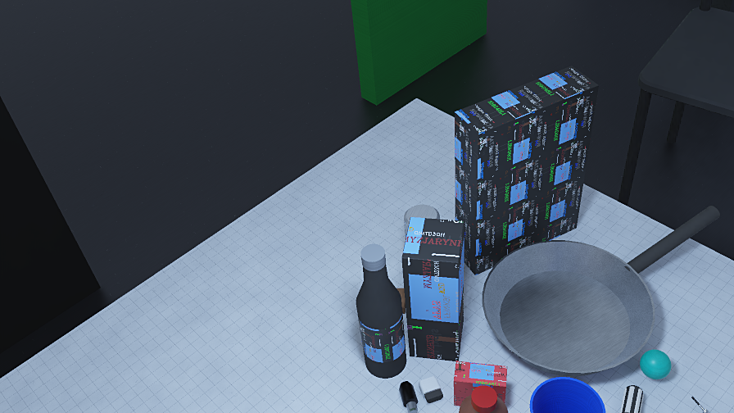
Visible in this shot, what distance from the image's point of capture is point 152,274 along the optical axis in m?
2.107

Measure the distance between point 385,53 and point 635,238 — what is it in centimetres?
146.0

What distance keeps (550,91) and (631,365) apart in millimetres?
396

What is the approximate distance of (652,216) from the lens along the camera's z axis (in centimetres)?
209.7

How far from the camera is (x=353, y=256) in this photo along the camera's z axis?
121.9 cm

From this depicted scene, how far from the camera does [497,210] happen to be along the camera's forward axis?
1088mm

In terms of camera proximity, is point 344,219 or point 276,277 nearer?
point 276,277

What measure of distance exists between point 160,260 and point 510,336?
4.395 ft

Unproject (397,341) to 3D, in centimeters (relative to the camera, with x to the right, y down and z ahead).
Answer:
(4.1, 18.2, 99.8)

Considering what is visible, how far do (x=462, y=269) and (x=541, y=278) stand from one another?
210 millimetres

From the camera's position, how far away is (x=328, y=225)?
1275 mm

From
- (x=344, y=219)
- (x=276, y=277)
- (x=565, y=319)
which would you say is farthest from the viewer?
(x=344, y=219)

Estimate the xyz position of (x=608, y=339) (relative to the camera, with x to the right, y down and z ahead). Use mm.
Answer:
(344, 190, 1055)

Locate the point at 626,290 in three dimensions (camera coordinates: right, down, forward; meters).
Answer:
(0.384, 0.124, 1.096)

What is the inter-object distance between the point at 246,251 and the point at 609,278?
58.4cm

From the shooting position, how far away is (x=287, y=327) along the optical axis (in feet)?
3.693

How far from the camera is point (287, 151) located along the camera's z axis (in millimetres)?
2451

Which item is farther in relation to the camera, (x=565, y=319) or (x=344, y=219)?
(x=344, y=219)

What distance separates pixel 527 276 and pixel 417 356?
0.732 ft

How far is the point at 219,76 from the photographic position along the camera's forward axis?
2.809 m

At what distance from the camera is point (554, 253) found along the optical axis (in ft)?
3.765

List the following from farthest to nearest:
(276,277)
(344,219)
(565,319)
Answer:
(344,219), (276,277), (565,319)
